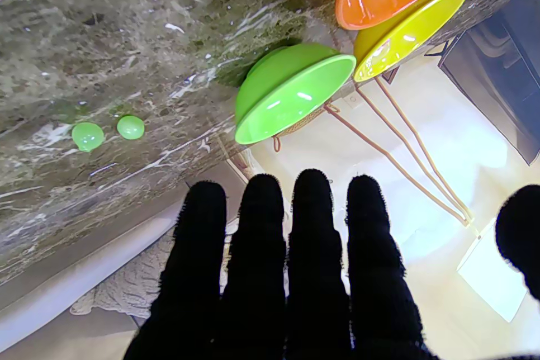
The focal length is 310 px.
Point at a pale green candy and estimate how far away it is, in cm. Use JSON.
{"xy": [86, 134], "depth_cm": 22.0}
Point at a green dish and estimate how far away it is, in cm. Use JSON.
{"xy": [298, 75], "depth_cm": 25.3}
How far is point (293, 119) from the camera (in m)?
0.393
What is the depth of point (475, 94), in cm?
97.4
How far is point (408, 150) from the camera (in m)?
0.813
